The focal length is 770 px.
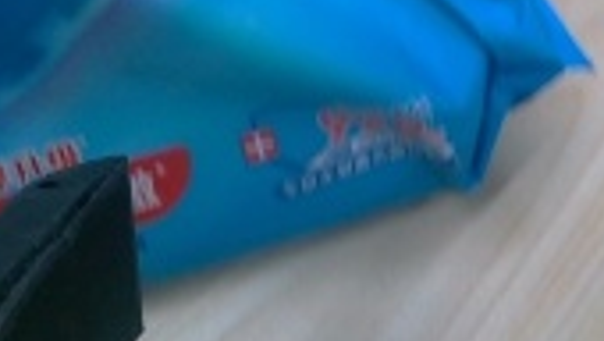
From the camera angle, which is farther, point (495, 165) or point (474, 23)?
point (495, 165)

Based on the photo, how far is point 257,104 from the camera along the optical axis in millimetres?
144

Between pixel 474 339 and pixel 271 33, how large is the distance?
0.081 metres

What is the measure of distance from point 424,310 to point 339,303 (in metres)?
0.019

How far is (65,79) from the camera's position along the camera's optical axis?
133 millimetres

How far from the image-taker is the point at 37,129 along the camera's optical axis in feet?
0.451

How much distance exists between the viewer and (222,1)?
0.131m

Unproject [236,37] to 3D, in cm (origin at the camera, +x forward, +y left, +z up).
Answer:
(13.3, 1.1, 2.3)

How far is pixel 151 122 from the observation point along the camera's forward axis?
14.1 cm

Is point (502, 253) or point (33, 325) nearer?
point (33, 325)

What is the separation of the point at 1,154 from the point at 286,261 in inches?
2.59

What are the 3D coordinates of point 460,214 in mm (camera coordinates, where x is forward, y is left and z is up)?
(181, -38, -10)

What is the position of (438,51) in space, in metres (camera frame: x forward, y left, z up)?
(0.146, -0.026, 0.023)

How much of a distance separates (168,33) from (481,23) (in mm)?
58

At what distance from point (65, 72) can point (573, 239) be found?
0.118m

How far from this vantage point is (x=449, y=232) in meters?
0.179

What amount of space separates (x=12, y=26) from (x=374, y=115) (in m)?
0.066

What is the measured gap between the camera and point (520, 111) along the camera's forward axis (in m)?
0.195

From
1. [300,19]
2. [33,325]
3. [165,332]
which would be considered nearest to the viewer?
[33,325]

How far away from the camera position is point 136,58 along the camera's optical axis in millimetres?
132

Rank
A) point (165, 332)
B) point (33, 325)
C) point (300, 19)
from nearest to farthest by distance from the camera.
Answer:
point (33, 325), point (300, 19), point (165, 332)

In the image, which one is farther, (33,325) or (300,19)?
(300,19)

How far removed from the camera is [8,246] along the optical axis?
75 mm
